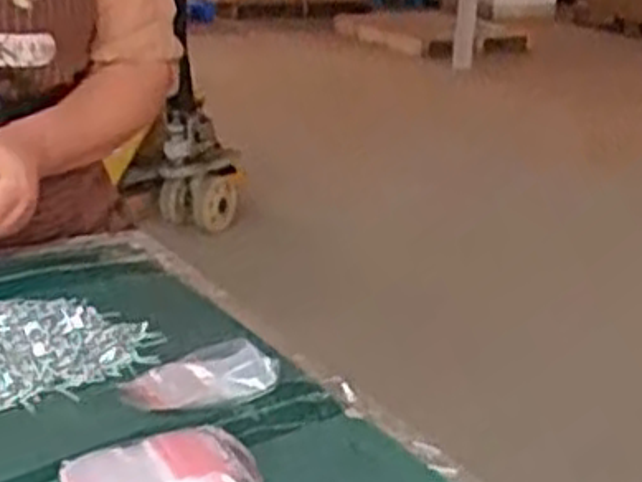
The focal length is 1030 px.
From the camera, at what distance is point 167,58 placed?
120.7 centimetres

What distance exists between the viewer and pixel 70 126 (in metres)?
1.080

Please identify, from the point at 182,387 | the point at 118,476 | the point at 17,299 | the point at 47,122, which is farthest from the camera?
the point at 47,122

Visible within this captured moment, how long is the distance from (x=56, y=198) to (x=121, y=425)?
0.455 meters

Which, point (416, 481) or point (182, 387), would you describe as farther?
point (182, 387)

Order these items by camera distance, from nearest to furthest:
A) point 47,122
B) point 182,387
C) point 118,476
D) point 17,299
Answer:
point 118,476, point 182,387, point 17,299, point 47,122

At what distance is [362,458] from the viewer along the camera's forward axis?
0.701m

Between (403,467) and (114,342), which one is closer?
(403,467)

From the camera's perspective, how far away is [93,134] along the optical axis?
111.2 cm

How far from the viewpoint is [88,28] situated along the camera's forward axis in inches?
43.86

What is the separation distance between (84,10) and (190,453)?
0.599 metres

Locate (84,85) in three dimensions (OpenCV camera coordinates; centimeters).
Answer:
(-24.7, -16.3, 110.6)

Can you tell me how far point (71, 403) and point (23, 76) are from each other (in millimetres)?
458

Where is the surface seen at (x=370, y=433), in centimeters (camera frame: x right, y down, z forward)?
(3.5, 13.7, 73.4)

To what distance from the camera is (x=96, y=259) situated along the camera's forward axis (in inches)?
40.03

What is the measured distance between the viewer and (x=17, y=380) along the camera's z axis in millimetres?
763

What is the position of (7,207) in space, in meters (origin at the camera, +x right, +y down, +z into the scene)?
(-0.277, -0.030, 0.932)

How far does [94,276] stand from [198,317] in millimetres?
109

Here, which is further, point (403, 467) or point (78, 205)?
point (78, 205)

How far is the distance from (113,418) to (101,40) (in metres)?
0.537

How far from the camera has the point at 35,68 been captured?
109.3 cm

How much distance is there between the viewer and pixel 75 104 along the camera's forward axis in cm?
108.3

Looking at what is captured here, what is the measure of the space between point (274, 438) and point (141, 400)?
101 millimetres
